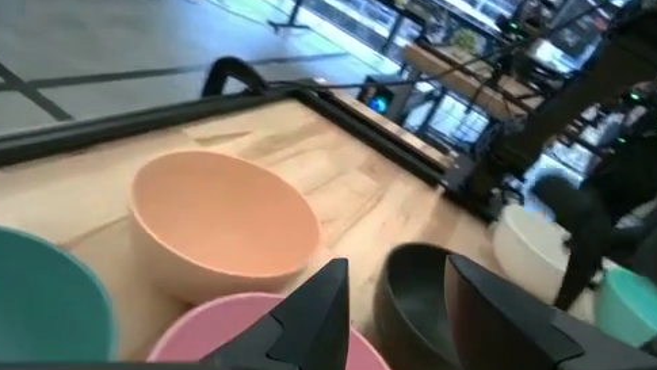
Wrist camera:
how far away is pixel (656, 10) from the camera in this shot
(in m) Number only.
0.410
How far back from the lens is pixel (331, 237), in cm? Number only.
49.8
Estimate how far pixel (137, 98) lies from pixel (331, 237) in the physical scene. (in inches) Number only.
86.4
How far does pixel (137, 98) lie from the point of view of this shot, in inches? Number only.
93.7
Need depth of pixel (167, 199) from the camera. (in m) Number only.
0.366
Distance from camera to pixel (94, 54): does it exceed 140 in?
No
